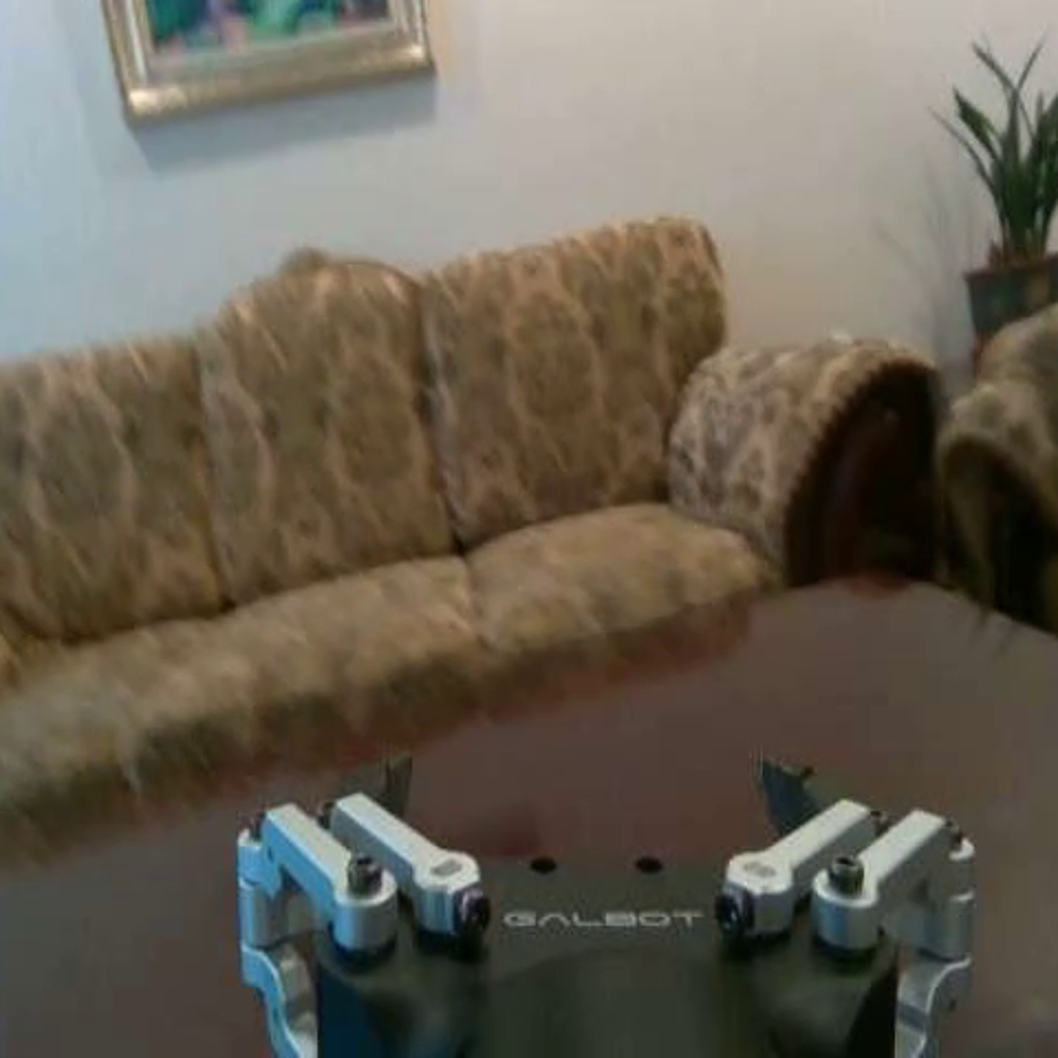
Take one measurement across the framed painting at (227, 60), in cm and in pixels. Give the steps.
Physical size ≈ 77.4 cm
Edges: (115, 60), (430, 60)
Size in pixels = 430 - 115 = 315 px
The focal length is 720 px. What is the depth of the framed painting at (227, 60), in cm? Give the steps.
Distance from the camera = focal length · physical size / size in pixels = 720 · 77.4 / 315 = 176.9 cm
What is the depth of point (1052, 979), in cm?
31.0
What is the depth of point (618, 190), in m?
2.006
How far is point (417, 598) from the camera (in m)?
1.326
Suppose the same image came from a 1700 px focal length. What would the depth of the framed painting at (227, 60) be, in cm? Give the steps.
Distance from the camera = focal length · physical size / size in pixels = 1700 · 77.4 / 315 = 417.7 cm
